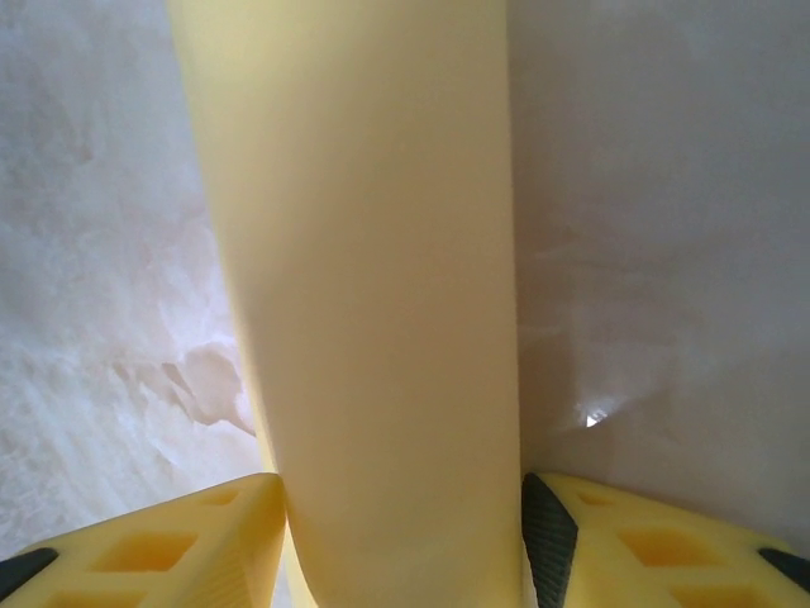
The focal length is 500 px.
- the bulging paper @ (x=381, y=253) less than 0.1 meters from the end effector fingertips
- Yep.
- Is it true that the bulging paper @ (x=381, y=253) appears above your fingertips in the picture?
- Yep.
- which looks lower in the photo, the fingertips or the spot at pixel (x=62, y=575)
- The spot at pixel (x=62, y=575).
